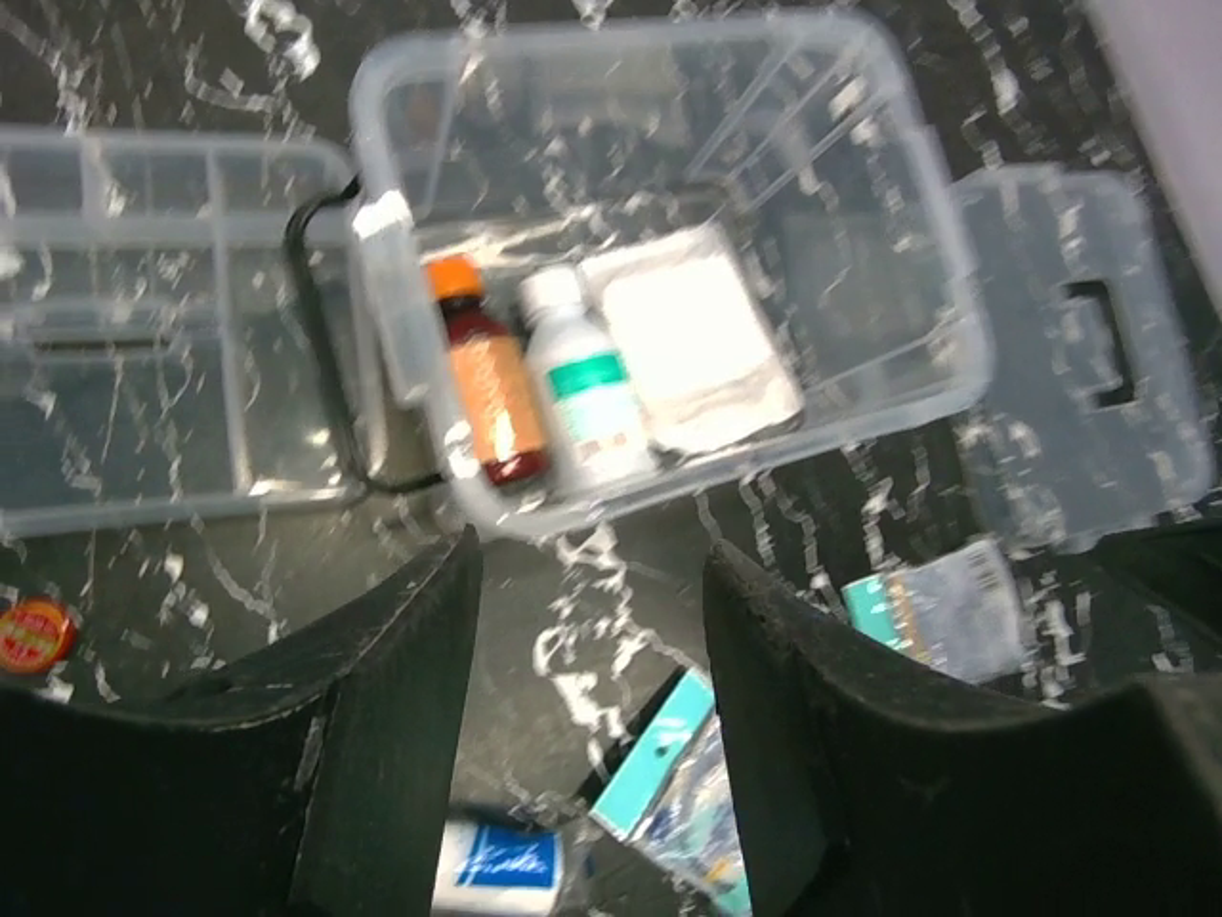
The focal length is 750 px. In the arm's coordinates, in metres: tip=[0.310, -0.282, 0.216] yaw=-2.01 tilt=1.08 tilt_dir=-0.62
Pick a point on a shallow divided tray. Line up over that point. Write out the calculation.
Shallow divided tray: pixel (153, 363)
Spot straight below the gripper: (451, 581)
Offset right in the image ≈ -0.128 m
Offset up in the image ≈ 0.088 m
Image right, in the arm's axes = (cos(yaw), sin(yaw)) = (cos(-2.01), sin(-2.01)) = (-0.425, -0.905)
Image up, in the arm's axes = (-sin(yaw), cos(yaw)) = (0.905, -0.425)
Move = offset right × image right + offset up × image up = -0.128 × (-0.425, -0.905) + 0.088 × (0.905, -0.425) = (0.134, 0.078) m
Goal = tip + move = (0.310, -0.282) + (0.134, 0.078) = (0.444, -0.204) m
Distance to move = √(0.134² + 0.078²) = 0.155 m
Lined up to begin with (within 0.02 m)? 0.155 ≥ 0.02, so no
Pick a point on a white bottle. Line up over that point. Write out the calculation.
White bottle: pixel (579, 383)
Spot straight below the gripper: (451, 581)
Offset right in the image ≈ 0.044 m
Offset up in the image ≈ 0.083 m
Image right, in the arm's axes = (cos(yaw), sin(yaw)) = (cos(-2.01), sin(-2.01)) = (-0.425, -0.905)
Image up, in the arm's axes = (-sin(yaw), cos(yaw)) = (0.905, -0.425)
Move = offset right × image right + offset up × image up = 0.044 × (-0.425, -0.905) + 0.083 × (0.905, -0.425) = (0.056, -0.075) m
Goal = tip + move = (0.310, -0.282) + (0.056, -0.075) = (0.366, -0.357) m
Distance to move = √(0.056² + (-0.075)²) = 0.094 m
Lined up to begin with (within 0.02 m)? 0.094 ≥ 0.02, so no
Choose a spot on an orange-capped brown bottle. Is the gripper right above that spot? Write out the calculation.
Orange-capped brown bottle: pixel (491, 392)
Spot straight below the gripper: (451, 581)
Offset right in the image ≈ 0.006 m
Offset up in the image ≈ 0.076 m
Image right, in the arm's axes = (cos(yaw), sin(yaw)) = (cos(-2.01), sin(-2.01)) = (-0.425, -0.905)
Image up, in the arm's axes = (-sin(yaw), cos(yaw)) = (0.905, -0.425)
Move = offset right × image right + offset up × image up = 0.006 × (-0.425, -0.905) + 0.076 × (0.905, -0.425) = (0.066, -0.038) m
Goal = tip + move = (0.310, -0.282) + (0.066, -0.038) = (0.376, -0.320) m
Distance to move = √(0.066² + (-0.038)²) = 0.076 m
Lined up (within 0.02 m)? 0.076 ≥ 0.02, so no
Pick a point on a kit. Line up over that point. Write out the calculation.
Kit: pixel (879, 211)
Spot straight below the gripper: (451, 581)
Offset right in the image ≈ 0.164 m
Offset up in the image ≈ 0.160 m
Image right, in the arm's axes = (cos(yaw), sin(yaw)) = (cos(-2.01), sin(-2.01)) = (-0.425, -0.905)
Image up, in the arm's axes = (-sin(yaw), cos(yaw)) = (0.905, -0.425)
Move = offset right × image right + offset up × image up = 0.164 × (-0.425, -0.905) + 0.160 × (0.905, -0.425) = (0.075, -0.216) m
Goal = tip + move = (0.310, -0.282) + (0.075, -0.216) = (0.385, -0.498) m
Distance to move = √(0.075² + (-0.216)²) = 0.229 m
Lined up to begin with (within 0.02 m)? 0.229 ≥ 0.02, so no
